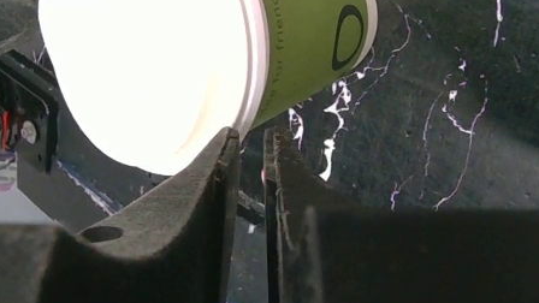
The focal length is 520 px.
gap between jaw tips and the white lid at (x=155, y=40)?
Answer:
About 4.0 cm.
